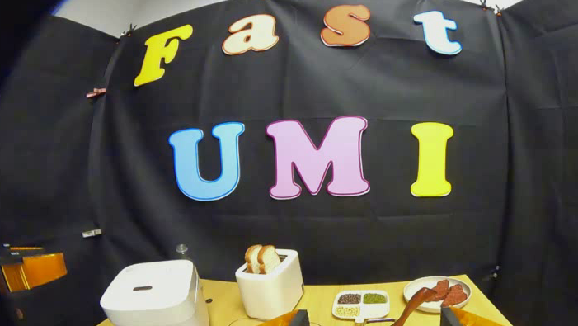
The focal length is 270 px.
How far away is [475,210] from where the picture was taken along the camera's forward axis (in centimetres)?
81.8

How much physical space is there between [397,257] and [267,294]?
53.0 cm

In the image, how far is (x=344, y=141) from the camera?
0.911 meters

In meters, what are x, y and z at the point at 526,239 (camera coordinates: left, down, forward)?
(-0.885, 0.318, 0.665)

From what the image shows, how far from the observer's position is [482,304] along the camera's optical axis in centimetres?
46.0

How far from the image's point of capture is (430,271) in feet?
2.728

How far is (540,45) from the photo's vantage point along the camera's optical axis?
60.1 cm

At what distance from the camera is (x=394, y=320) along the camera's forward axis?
39.7 cm

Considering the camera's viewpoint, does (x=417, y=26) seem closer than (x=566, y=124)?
No

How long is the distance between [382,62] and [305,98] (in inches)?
13.04

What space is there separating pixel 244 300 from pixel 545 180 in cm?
110.3

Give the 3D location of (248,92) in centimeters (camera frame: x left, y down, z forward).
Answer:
(16.7, -30.2, 97.4)

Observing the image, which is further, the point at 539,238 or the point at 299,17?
the point at 299,17

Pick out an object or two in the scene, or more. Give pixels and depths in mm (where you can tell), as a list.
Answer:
- compartment dish [359,302]: 630 mm
- white toaster [269,284]: 599 mm
- cooker [156,304]
- wooden spoon [407,313]: 359 mm

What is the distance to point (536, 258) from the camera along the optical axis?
1.946 feet

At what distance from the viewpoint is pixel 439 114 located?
86.0 cm

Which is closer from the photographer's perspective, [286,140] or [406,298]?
[406,298]

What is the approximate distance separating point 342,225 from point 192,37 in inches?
43.64
